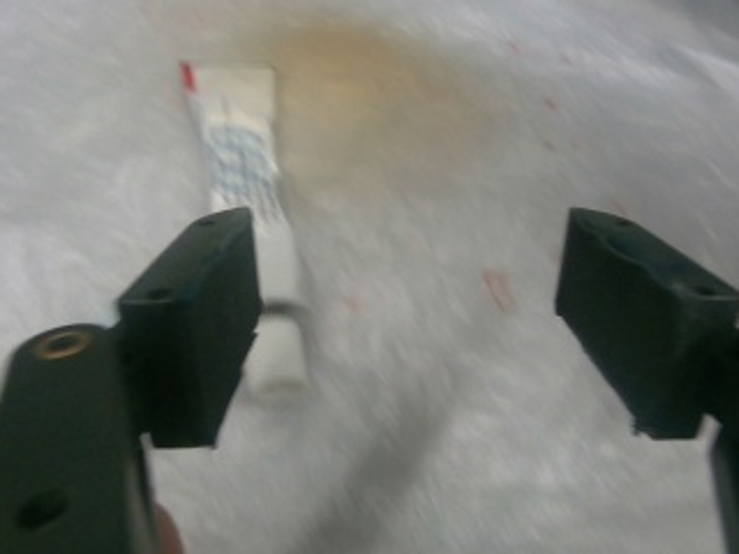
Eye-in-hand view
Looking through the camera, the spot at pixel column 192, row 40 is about 19.3 centimeters away.
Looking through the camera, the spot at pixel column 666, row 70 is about 24.0 centimeters away.
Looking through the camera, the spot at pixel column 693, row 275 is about 7.8 centimeters away.
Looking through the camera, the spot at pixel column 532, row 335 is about 14.6 centimeters away.
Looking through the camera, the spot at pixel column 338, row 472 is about 11.8 centimeters away.
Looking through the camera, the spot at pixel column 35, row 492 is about 5.1 centimeters away.
